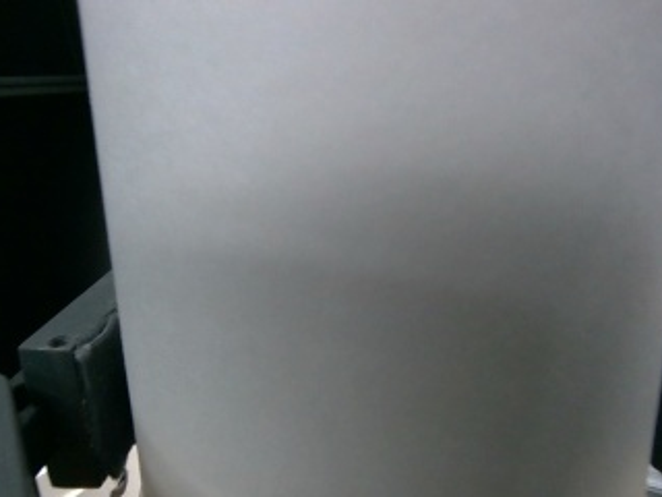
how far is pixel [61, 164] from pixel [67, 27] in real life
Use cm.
32.3 cm.
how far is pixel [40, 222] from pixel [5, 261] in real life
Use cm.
11.6 cm.
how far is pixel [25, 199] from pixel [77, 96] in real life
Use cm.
27.8 cm.
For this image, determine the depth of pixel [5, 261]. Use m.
0.983 m.
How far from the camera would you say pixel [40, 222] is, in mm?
1046 mm.
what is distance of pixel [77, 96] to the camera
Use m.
1.080 m.
